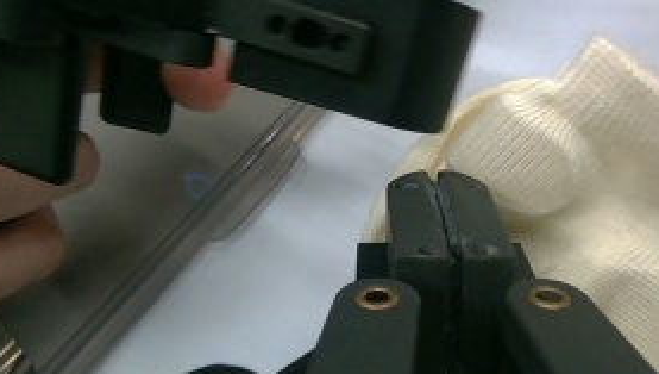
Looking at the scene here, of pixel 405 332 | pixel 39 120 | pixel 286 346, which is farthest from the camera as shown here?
pixel 286 346

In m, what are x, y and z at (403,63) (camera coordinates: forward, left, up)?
(0.085, -0.012, 0.021)

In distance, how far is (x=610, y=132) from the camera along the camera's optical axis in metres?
0.083

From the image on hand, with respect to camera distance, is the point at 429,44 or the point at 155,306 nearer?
the point at 429,44

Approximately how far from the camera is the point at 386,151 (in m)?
0.169

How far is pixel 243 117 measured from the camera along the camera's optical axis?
20.5 cm

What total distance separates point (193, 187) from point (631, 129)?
145 millimetres

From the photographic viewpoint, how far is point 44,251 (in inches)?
6.10

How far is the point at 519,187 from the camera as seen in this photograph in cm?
9.1

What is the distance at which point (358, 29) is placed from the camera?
0.083m

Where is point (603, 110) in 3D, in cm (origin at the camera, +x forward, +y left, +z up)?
(8.2, -4.6, 1.3)

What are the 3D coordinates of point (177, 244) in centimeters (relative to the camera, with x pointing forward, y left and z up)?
(17.3, 4.8, -1.8)

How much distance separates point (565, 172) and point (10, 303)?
0.189 m

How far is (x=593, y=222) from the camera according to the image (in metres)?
0.090

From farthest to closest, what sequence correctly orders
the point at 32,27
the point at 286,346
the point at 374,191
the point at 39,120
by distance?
the point at 374,191 > the point at 286,346 > the point at 39,120 > the point at 32,27

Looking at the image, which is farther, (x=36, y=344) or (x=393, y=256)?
(x=36, y=344)

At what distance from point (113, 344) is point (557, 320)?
0.144 meters

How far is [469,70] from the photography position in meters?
0.177

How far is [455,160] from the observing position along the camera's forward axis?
9.9 centimetres

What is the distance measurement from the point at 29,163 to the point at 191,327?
6.6 centimetres

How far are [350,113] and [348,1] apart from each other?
1.8cm

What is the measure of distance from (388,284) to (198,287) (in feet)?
0.358

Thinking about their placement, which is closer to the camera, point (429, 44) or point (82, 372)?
point (429, 44)
